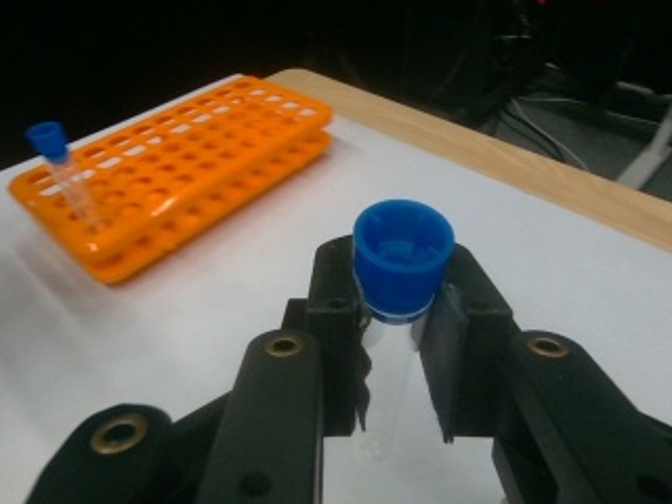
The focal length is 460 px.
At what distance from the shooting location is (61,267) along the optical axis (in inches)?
13.55

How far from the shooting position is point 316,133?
417mm

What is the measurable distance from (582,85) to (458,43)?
1.844 feet

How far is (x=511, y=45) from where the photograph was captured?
163.8cm

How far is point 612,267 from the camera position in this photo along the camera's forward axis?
1.054 feet

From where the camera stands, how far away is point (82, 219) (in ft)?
0.972

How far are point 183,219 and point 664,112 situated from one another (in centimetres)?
200.6

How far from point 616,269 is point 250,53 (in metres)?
1.285

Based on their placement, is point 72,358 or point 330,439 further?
point 72,358

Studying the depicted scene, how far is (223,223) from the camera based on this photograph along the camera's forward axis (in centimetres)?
37.4

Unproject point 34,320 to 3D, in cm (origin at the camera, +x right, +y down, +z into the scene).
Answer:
(-20.3, 4.6, 30.9)

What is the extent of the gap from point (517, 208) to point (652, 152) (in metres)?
1.432

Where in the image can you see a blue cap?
(404,257)

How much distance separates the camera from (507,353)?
0.072 m

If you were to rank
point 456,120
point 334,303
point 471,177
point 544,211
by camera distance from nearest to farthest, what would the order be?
point 334,303 < point 544,211 < point 471,177 < point 456,120

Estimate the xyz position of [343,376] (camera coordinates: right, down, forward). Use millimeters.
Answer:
(1, 21, 78)

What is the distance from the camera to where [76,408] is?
0.261 meters

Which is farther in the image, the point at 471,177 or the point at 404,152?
the point at 404,152
